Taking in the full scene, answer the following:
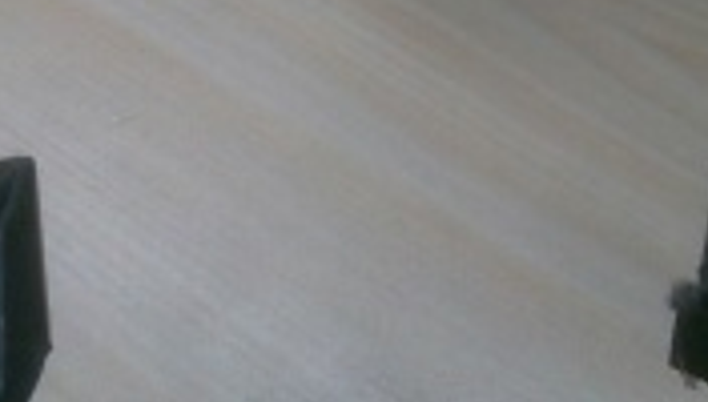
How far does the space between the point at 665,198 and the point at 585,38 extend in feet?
0.13

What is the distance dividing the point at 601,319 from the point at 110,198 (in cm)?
8.9

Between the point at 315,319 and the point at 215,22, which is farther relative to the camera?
the point at 215,22

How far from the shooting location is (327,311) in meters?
0.15

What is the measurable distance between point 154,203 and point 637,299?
8.7cm

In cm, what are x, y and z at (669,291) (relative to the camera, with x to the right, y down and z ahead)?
(5.3, 1.5, 15.5)

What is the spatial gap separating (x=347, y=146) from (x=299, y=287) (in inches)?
1.22

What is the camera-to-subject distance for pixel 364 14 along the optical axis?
186mm

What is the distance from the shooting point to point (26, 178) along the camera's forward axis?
0.09 meters

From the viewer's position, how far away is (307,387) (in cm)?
14.3

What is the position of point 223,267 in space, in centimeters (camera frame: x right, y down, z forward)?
(-2.3, 1.2, 15.4)

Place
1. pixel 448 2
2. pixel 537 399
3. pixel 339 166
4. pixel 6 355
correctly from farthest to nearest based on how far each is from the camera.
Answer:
pixel 448 2 → pixel 339 166 → pixel 537 399 → pixel 6 355

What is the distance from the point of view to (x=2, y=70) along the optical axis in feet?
0.57

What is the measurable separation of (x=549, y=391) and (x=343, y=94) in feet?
0.23

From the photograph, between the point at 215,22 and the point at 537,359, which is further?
the point at 215,22

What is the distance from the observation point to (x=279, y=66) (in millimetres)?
178

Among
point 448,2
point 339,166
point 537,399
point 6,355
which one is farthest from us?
point 448,2

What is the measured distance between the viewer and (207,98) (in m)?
0.17

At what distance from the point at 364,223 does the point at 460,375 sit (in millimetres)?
32

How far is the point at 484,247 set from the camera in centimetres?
15.8

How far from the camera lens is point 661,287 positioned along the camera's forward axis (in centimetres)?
15.5

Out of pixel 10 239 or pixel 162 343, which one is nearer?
pixel 10 239

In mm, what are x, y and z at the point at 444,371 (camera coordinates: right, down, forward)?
(14, 28, 146)
